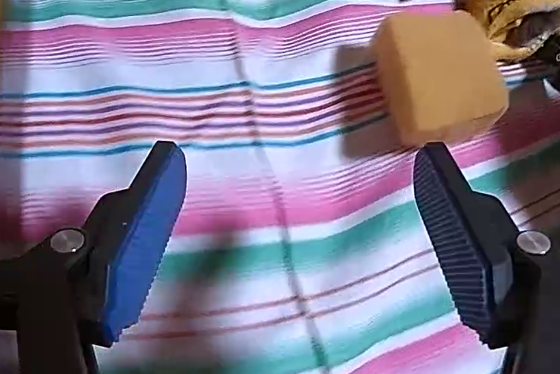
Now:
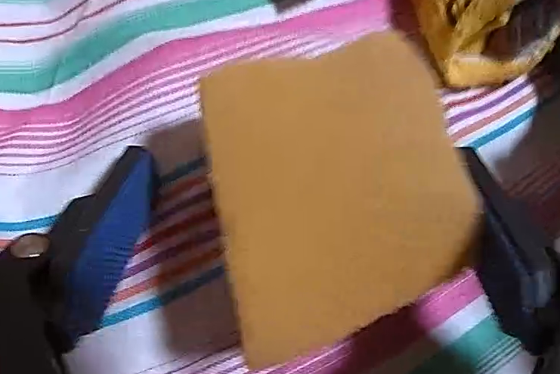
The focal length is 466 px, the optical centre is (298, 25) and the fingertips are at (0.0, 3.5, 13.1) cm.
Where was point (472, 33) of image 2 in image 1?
[500, 28]
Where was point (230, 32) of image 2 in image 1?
[378, 6]
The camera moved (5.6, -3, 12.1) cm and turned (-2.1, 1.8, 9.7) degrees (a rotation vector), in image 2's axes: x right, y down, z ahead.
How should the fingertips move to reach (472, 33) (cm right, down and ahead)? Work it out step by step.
In image 1: (500, 28)
Lens distortion: too large to triangulate
Depth ≈ 13.7 cm
Right of the camera ≈ 5.4 cm
Down from the camera ≈ 0.3 cm
From the fingertips = (right, down, depth) − fingertips = (5.4, 0.3, 13.7) − (0.0, 3.5, 13.1) = (5.4, -3.2, 0.6) cm
Would the fingertips close on that exact spot? no
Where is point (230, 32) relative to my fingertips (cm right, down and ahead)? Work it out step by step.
In image 1: (378, 6)
Lens distortion: small
With the camera's turn undone = (378, 6) rotated by (2.1, -1.8, -9.7) degrees = (357, -23)
Parallax in x = 357 − 230 = 127 px
Pixels from centre = 357 − 298 = 59 px
Depth = (focal length × move right − pixels from centre × move ahead) ÷ parallax = (466 × 5.6 − 59 × 12.1) ÷ 127 = (2609.6 − 713.9) ÷ 127 = 1895.7 ÷ 127 = 14.9 cm
Right of the camera = (x − centre x) × depth ÷ focal length = (230 − 298) × 14.9 ÷ 466 = -2.2 cm
Down from the camera = (y − centre y) × depth ÷ focal length = (32 − 25) × 14.9 ÷ 466 = 0.2 cm
From the fingertips = (right, down, depth) − fingertips = (-2.2, 0.2, 14.9) − (0.0, 3.5, 13.1) = (-2.2, -3.3, 1.8) cm
Would the fingertips close on that exact spot? no
